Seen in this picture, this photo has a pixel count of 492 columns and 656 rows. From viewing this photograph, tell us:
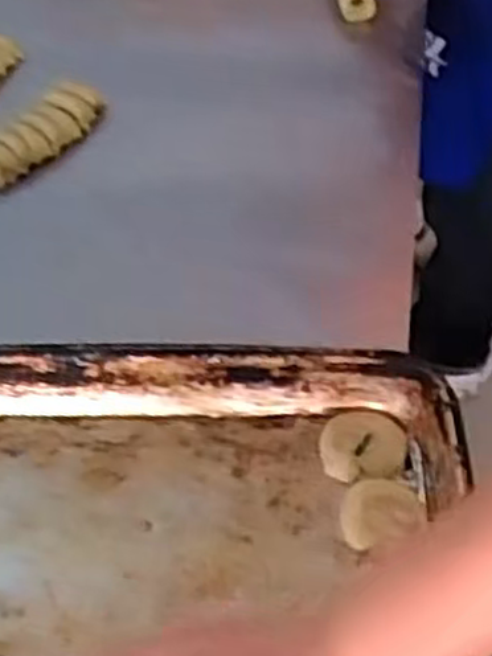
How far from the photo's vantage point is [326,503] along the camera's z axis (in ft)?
1.821

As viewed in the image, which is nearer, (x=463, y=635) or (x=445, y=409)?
(x=463, y=635)

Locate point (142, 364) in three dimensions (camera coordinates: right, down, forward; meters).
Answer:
(-0.058, 0.020, 0.570)

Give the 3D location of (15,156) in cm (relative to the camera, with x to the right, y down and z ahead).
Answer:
(-17.1, -12.7, 74.9)

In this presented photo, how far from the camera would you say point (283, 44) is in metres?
0.863

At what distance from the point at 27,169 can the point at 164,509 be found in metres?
0.318

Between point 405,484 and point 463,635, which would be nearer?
point 463,635

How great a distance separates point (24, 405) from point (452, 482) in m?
0.249

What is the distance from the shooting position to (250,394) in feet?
1.919

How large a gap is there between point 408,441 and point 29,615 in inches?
8.96

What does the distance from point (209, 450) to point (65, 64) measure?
40.6 centimetres

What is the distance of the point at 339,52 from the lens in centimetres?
85.3

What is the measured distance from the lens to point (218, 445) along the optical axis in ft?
1.908

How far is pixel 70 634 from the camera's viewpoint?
1.701ft

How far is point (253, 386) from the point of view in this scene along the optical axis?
58.2 centimetres

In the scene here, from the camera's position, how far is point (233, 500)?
0.559 meters

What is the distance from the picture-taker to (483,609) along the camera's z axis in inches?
14.89

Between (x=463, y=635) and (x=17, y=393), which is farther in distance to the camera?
(x=17, y=393)

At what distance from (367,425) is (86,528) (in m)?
0.168

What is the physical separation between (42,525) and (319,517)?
0.150m

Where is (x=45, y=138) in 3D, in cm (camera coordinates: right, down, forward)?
(-15.1, -14.3, 75.9)
